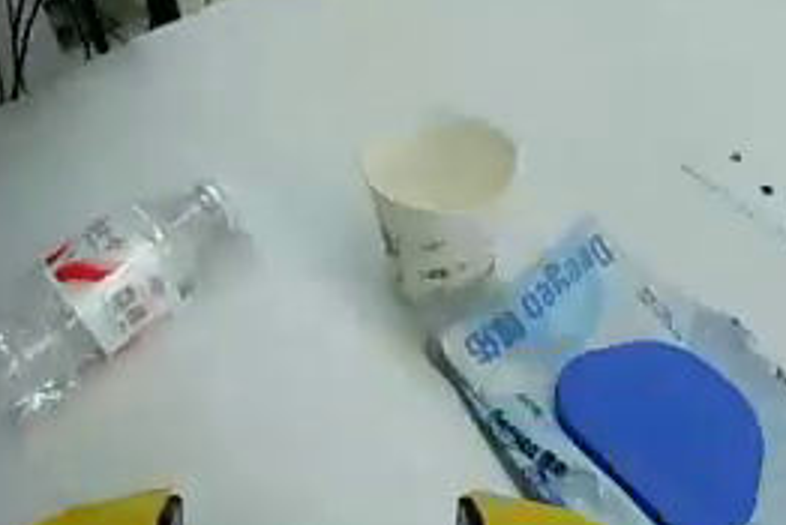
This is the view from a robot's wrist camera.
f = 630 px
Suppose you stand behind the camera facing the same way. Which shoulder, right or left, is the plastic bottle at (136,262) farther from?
right
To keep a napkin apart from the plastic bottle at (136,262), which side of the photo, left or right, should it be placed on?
right
